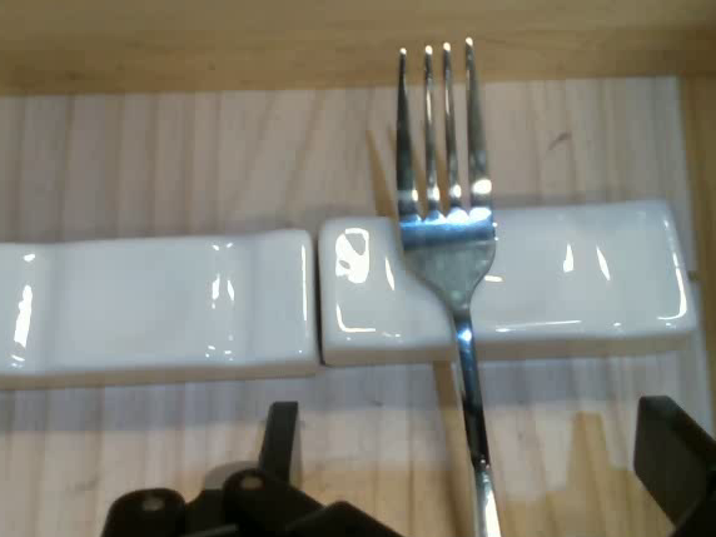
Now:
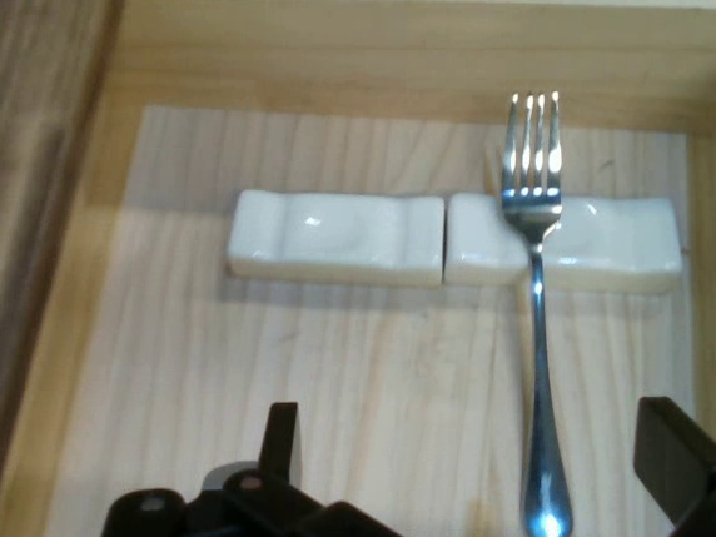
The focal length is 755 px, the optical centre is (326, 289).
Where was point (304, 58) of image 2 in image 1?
[36, 14]
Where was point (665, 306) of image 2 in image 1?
[666, 367]
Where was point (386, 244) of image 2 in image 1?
[222, 323]
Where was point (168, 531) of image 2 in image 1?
on the gripper
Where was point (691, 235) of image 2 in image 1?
[697, 247]
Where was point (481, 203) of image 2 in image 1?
[370, 234]
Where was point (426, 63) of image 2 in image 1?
[248, 7]
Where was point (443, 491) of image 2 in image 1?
out of view
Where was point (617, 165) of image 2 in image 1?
[576, 139]
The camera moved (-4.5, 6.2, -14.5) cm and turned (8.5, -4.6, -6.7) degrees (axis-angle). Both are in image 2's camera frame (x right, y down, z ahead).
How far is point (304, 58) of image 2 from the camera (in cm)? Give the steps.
In image 1: (36, 14)
Lens distortion: small
With the camera's turn undone = (36, 14) rotated by (-8.5, 4.6, 6.7) degrees = (140, 114)
Shift in x = 140 − 304 = -164 px
Pixels from centre = 140 − 326 = -186 px
Depth = (focal length × move right − pixels from centre × move ahead) / shift = (755 × (-4.5) − (-186) × (-14.5)) / (-164) = (-3397.5 − 2697) / (-164) = -6094.5 / (-164) = 37.2 cm
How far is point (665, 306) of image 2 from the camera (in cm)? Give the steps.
In image 1: (666, 367)
Lens distortion: small
With the camera's turn undone = (666, 367) rotated by (-8.5, 4.6, 6.7) degrees = (735, 535)
Shift in y = 535 − 306 = 229 px
Pixels from centre = 535 − 289 = 246 px
Depth = (focal length × move down − pixels from centre × move ahead) / shift = (755 × 6.2 − 246 × (-14.5)) / 229 = (4681 − (-3567)) / 229 = 8248 / 229 = 36.0 cm
